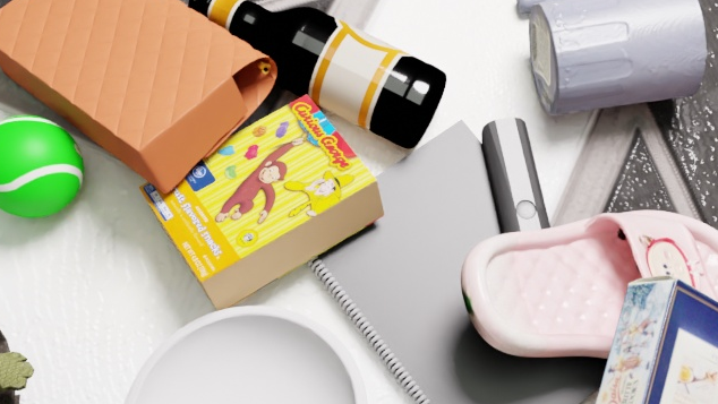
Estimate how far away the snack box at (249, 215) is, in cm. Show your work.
Edge pixels: (179, 252), (354, 152)
Physical span: about 13.2 cm
Apparent span = sqrt((354 - 179)^2 + (252 - 152)^2) = 202 px
Focal length: about 1040 px
Depth = focal length * physical span / apparent span = 1040 * 13.2 / 202 = 68.0 cm
